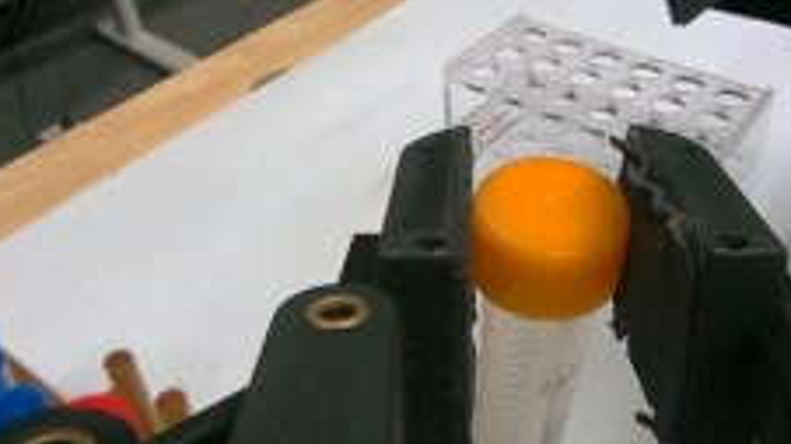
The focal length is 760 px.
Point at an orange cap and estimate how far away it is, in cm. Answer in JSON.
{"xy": [547, 232], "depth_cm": 8.9}
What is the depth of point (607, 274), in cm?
9.2
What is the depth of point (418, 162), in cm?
9.5
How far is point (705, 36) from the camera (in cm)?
57.1
